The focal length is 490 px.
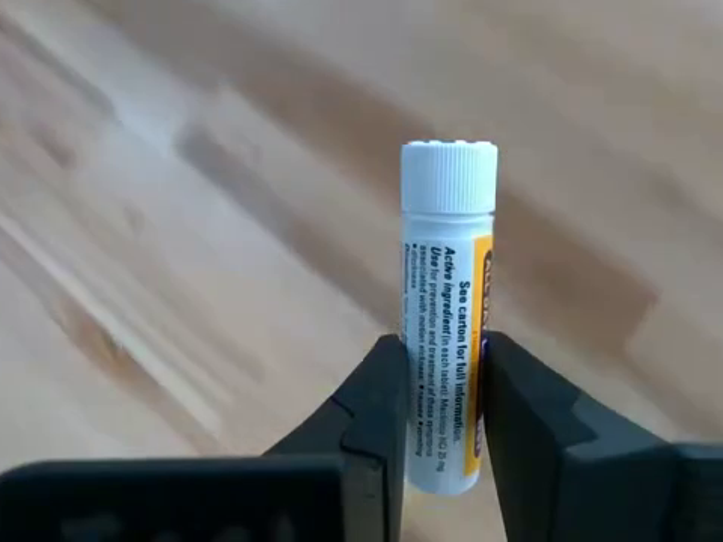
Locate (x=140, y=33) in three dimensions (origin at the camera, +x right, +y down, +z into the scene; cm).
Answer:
(-11.8, -12.7, 26.8)

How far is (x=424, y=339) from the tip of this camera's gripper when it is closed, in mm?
17

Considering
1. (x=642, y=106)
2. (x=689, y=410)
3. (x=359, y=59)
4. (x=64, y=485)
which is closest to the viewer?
(x=64, y=485)

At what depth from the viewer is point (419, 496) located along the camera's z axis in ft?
0.668

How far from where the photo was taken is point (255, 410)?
0.224 meters

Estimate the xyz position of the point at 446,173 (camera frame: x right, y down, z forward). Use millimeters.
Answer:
(15, -18, 87)

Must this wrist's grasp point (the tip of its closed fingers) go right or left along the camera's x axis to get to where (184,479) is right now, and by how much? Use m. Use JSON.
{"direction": "left", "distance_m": 0.031}

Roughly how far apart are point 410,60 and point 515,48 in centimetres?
5.0

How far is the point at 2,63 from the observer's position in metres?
0.283

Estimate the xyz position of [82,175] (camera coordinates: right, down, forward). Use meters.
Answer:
(-0.144, -0.050, 0.261)

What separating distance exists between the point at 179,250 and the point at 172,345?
46mm

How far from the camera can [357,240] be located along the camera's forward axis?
22.7cm

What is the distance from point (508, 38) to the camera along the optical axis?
227 mm

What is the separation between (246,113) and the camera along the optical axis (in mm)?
248

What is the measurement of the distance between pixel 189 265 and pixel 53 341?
0.078m

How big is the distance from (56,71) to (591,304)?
300mm

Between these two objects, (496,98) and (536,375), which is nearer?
(536,375)

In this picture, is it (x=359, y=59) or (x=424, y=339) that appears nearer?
(x=424, y=339)

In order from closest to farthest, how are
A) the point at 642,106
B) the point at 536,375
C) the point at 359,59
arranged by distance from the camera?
the point at 536,375 < the point at 642,106 < the point at 359,59

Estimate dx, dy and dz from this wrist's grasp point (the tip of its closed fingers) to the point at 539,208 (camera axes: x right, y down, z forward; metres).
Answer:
(0.061, -0.046, 0.104)

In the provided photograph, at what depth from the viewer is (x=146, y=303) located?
243 mm

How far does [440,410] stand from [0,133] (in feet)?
0.969

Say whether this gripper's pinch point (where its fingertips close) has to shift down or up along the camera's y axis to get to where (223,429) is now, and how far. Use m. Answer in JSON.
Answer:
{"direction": "down", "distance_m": 0.054}

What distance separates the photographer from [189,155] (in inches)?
9.88

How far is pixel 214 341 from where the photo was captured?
0.233 m

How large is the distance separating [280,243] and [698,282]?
0.185m

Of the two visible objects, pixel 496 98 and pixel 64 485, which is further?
pixel 496 98
